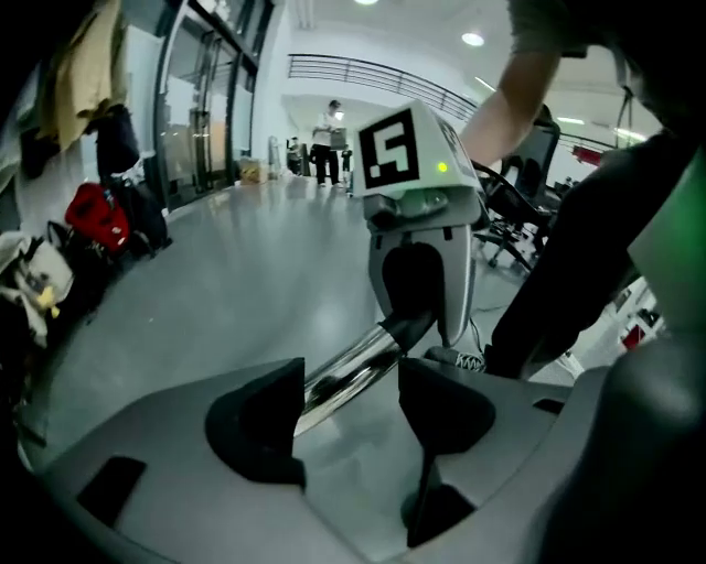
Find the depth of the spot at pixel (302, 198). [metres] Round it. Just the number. 1.84
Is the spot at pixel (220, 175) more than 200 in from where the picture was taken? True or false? false
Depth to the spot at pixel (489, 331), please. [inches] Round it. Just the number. 21
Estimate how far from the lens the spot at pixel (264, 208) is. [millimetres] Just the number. 1365
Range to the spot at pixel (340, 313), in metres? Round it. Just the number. 0.51
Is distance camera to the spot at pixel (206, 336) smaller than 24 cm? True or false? false
